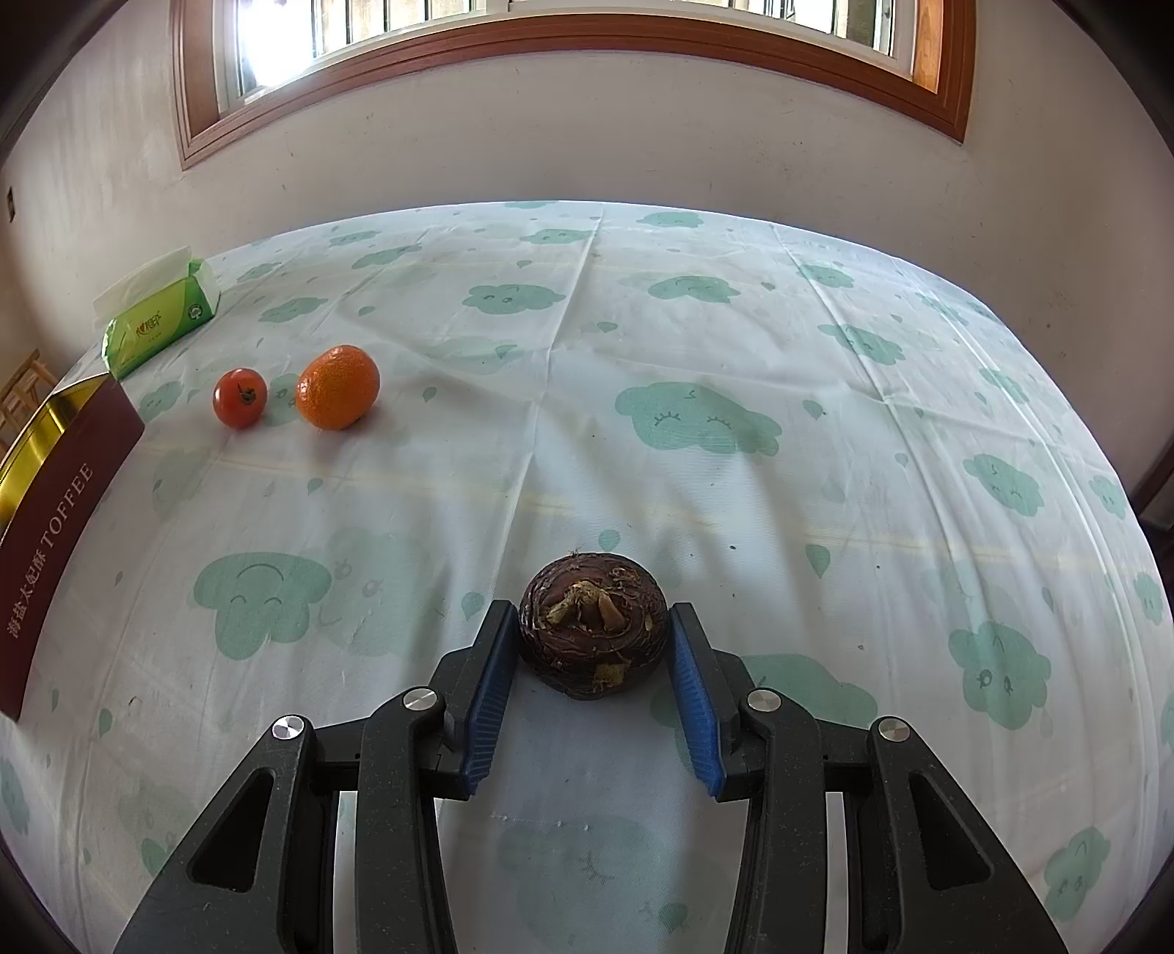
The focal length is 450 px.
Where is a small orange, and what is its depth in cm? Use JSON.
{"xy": [336, 392], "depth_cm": 16.5}
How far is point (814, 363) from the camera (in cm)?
22.1
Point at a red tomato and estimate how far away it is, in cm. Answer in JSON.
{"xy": [238, 398], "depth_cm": 17.2}
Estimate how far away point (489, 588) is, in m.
0.134
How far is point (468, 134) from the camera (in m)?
0.526
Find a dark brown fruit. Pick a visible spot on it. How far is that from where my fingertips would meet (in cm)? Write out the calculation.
Where the fingertips would meet: at (592, 621), depth ≈ 12.9 cm
Dark brown fruit: at (593, 617), depth ≈ 10.6 cm
Ahead = object depth - fingertip depth = 10.6 - 12.9 = -2.3 cm
Right of the fingertips ≈ 0.0 cm
Down from the fingertips ≈ -0.7 cm
Distance = √(ahead² + right² + down²) = √((-2.3)² + 0.0² + (-0.7)²) = 2.4 cm
